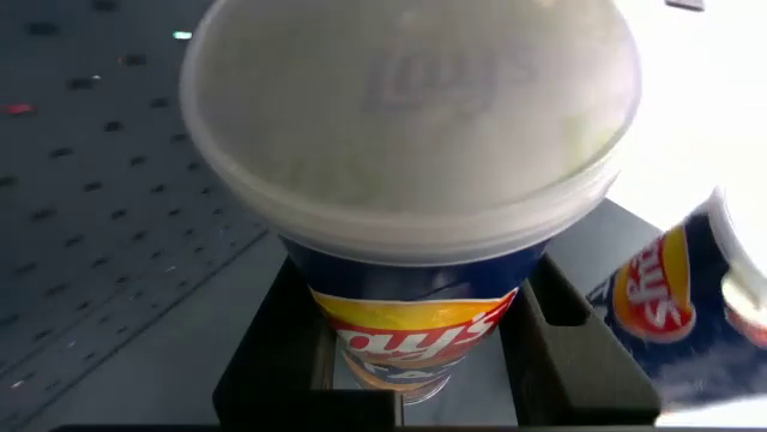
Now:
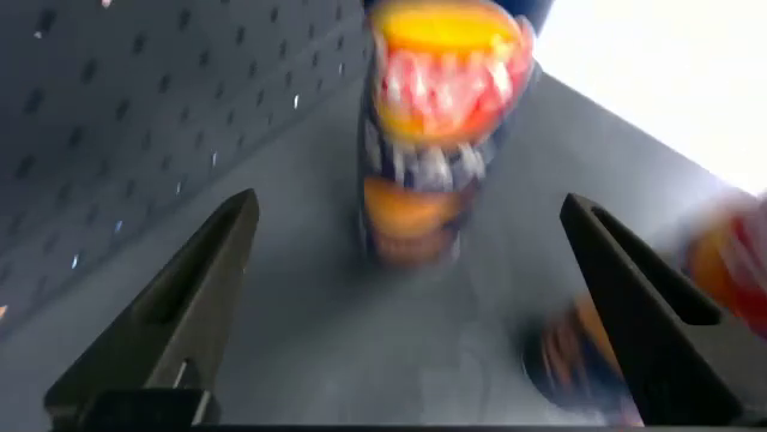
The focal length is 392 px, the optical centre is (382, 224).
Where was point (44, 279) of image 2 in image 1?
[126, 329]
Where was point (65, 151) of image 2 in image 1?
[162, 226]
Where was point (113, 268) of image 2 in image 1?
[179, 319]
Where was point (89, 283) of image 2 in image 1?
[159, 333]
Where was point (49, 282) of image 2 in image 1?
[129, 332]
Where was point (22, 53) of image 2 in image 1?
[155, 160]
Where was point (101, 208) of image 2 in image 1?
[176, 269]
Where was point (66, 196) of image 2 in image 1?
[155, 260]
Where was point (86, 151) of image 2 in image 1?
[176, 225]
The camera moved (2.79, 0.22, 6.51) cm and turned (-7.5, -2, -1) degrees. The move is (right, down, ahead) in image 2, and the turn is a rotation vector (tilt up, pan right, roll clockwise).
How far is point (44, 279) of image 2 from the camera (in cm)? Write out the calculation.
Match in image 1: (126, 329)
Lens distortion: small
With the camera's turn undone = (126, 329) rotated by (7.5, 2, 1) degrees = (150, 270)
Parallax in x = 150 - 44 = 106 px
Pixels from centre = 150 - 382 = -232 px
Depth = (focal length * move right - pixels from centre * move ahead) / parallax = (392 * 2.79 - (-232) * 6.51) / 106 = (1093.68 - (-1510.32)) / 106 = 2604 / 106 = 24.6 cm
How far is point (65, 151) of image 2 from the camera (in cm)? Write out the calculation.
Match in image 1: (162, 226)
Lens distortion: small
With the camera's turn undone = (162, 226) rotated by (7.5, 2, 1) degrees = (178, 171)
Parallax in x = 178 - 65 = 113 px
Pixels from centre = 178 - 382 = -204 px
Depth = (focal length * move right - pixels from centre * move ahead) / parallax = (392 * 2.79 - (-204) * 6.51) / 113 = (1093.68 - (-1328.04)) / 113 = 2421.72 / 113 = 21.4 cm
